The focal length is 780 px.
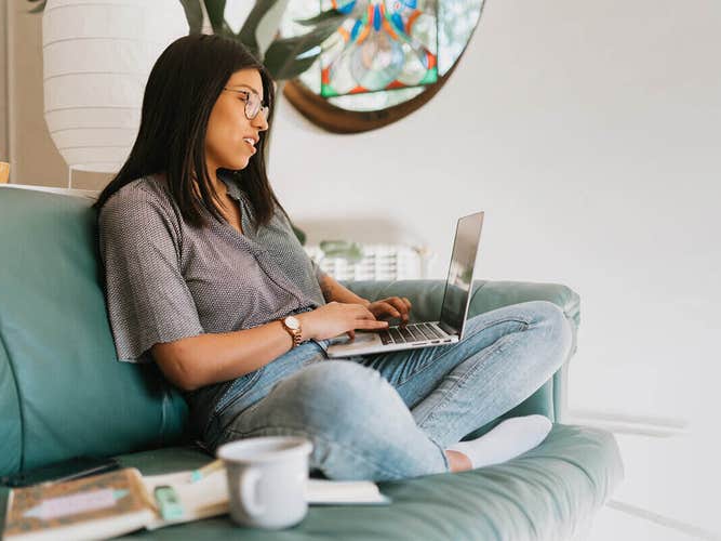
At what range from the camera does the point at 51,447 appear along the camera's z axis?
1082 mm

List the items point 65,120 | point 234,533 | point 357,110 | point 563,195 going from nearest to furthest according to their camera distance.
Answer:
1. point 234,533
2. point 65,120
3. point 563,195
4. point 357,110

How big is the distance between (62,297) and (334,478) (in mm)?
493

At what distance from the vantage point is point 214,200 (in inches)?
52.0

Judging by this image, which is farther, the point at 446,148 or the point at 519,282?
the point at 446,148

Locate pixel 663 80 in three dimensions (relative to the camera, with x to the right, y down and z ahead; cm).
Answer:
(80, -50, 205)

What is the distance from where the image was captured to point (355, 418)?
907 millimetres

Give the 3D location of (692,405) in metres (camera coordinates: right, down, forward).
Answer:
(0.86, 0.35, 2.02)

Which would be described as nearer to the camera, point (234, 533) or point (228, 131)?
point (234, 533)

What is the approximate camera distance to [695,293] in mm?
2012

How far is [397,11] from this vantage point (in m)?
2.57

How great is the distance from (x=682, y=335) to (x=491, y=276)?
553mm

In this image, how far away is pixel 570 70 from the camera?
2.18m

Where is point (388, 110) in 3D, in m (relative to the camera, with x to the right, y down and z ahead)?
(0.09, -0.52, 2.54)

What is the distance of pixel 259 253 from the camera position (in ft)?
4.37

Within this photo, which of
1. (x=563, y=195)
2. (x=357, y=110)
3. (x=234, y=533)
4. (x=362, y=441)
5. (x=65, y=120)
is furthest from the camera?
(x=357, y=110)

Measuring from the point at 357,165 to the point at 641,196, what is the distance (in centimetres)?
93

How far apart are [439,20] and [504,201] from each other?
0.65 m

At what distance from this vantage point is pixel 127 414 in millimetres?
1167

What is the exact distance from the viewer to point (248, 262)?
4.25 ft

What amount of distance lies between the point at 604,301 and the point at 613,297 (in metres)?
0.03

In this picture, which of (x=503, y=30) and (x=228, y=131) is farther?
(x=503, y=30)

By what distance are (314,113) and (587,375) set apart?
4.16 feet
